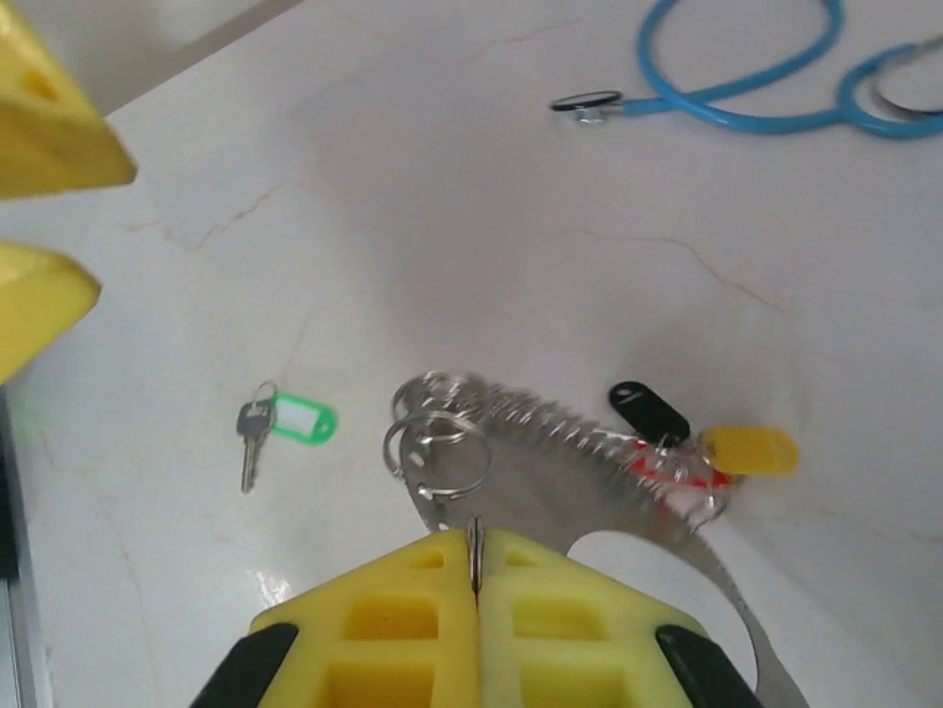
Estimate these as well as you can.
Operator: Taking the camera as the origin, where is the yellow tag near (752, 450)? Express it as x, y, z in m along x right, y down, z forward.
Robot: (0.125, 0.043, 0.254)
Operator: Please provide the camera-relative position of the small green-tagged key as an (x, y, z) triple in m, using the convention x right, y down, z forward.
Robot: (-0.092, 0.038, 0.327)
